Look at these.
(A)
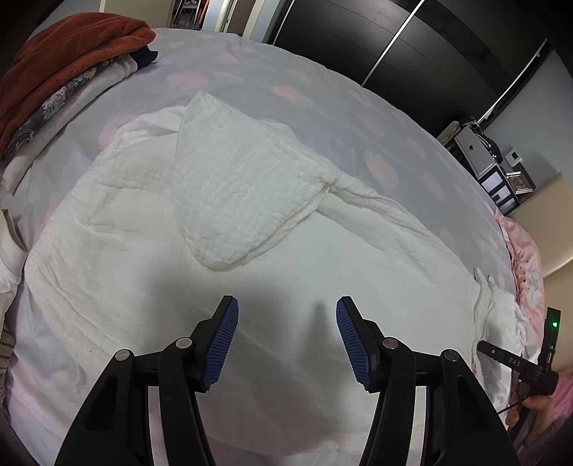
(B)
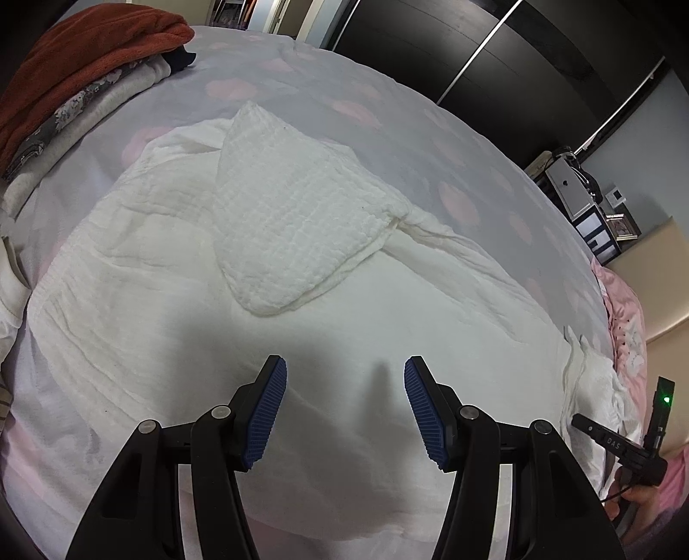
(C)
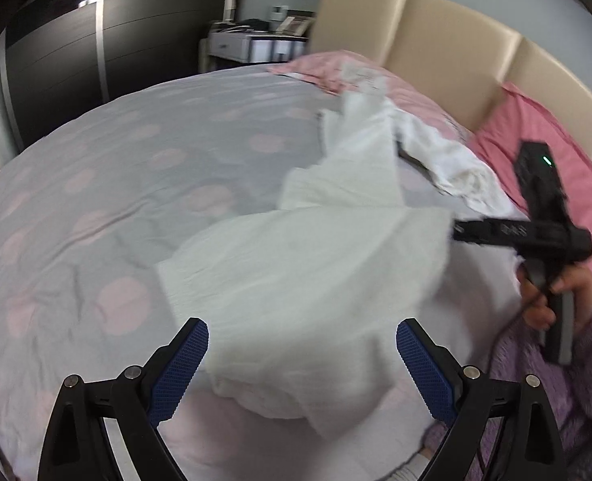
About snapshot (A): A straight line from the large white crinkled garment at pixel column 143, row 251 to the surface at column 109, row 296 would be 4.3cm long.
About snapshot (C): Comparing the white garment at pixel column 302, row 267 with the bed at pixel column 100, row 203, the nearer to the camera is the white garment.
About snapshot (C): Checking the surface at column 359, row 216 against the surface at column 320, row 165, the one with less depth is the surface at column 359, row 216.
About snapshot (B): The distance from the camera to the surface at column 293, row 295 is 13.7cm.
